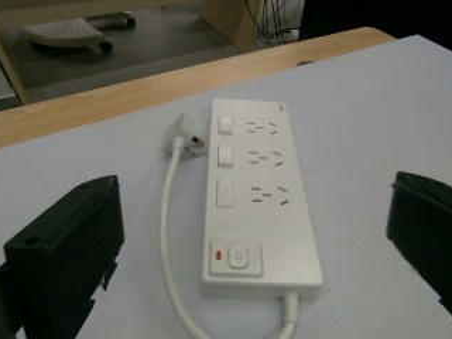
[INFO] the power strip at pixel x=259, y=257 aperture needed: 84 millimeters
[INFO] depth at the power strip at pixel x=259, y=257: 220 millimeters
